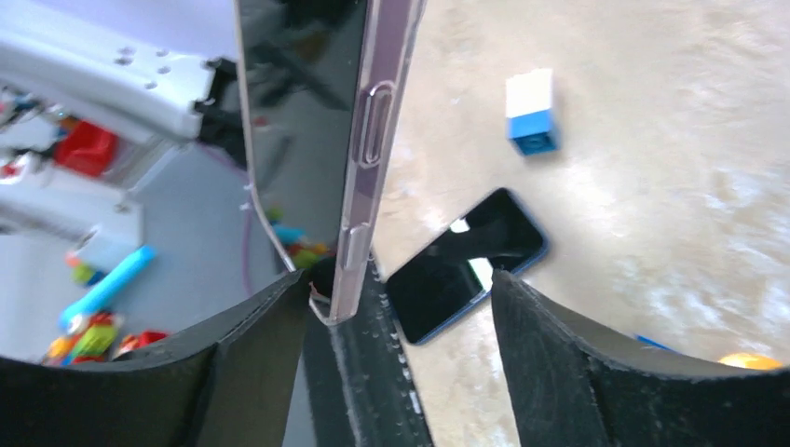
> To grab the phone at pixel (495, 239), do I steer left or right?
right
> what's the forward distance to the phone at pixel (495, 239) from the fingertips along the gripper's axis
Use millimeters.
136
